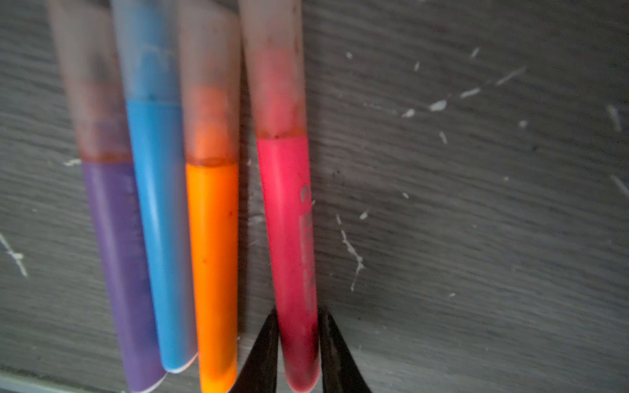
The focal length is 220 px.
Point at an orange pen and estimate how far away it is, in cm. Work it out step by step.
Position in the image: (212, 255)
Edge pixels: (188, 197), (237, 195)
Size in pixels = √((237 - 188)² + (197 - 195)²) = 49 px
Actual size ≈ 1.4 cm
Depth = focal length · actual size / size in pixels = 220 · 1.4 / 49 = 6.3 cm
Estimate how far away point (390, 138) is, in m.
0.07
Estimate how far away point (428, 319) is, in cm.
9.0
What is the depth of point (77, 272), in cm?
9.2
